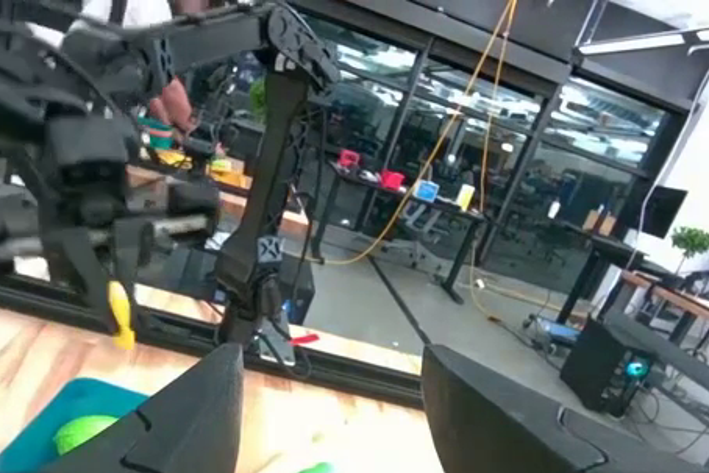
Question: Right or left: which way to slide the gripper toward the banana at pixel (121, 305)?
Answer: Left.

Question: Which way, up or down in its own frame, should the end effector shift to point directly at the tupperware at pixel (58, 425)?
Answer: Down.

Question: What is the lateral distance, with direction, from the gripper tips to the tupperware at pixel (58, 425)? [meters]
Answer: 0.213 meters to the left.

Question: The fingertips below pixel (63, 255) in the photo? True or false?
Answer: True.

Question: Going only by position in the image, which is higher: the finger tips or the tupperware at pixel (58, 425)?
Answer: The finger tips.

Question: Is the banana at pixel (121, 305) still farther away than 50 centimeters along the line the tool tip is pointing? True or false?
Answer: False.

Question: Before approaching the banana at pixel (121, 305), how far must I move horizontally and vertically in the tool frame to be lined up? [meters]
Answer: 0.130 meters to the left; 0.081 meters down.

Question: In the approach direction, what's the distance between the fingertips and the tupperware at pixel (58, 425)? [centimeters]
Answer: Approximately 26.1 centimeters.

